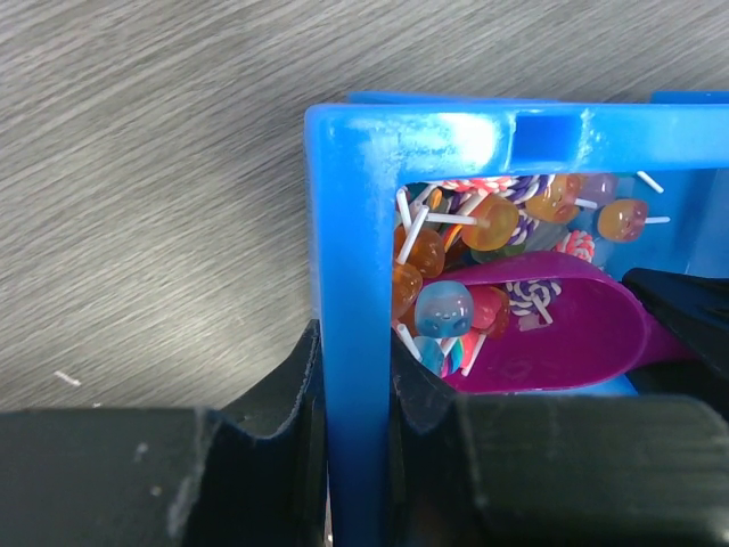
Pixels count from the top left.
The spot at (x=658, y=303) — depth? about 167 mm
From the spot at (x=111, y=309), how far is the spot at (x=489, y=63)? about 189 mm
What is the depth value of the spot at (x=128, y=38)? about 153 mm
What's the camera depth reading for the spot at (x=232, y=203)? about 182 mm
